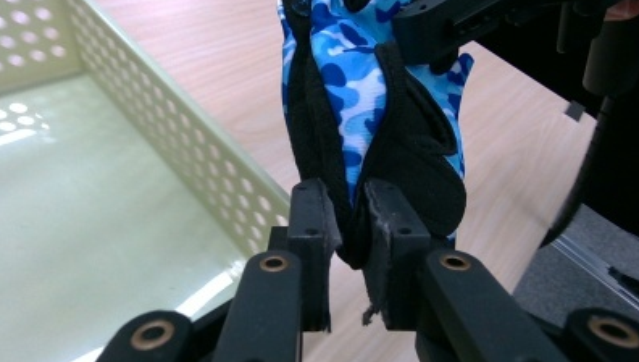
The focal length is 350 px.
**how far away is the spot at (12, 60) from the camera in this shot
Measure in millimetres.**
270 mm, roughly.

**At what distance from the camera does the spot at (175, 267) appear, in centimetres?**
23 cm from the camera.

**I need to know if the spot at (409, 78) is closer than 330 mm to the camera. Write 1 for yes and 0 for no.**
1

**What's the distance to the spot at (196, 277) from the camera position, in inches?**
It's roughly 9 in from the lens.

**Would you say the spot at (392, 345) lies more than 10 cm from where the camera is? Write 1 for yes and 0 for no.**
1

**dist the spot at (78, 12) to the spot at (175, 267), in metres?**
Close to 0.21 m.

